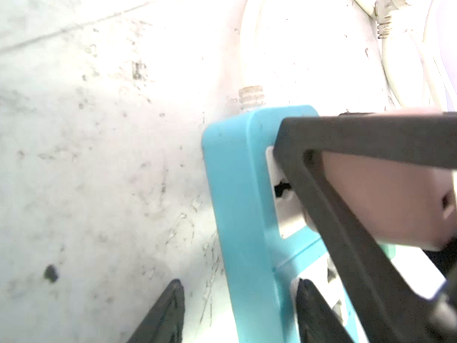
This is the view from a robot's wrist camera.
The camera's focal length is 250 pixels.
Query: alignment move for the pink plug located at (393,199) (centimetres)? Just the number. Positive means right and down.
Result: 5, -4
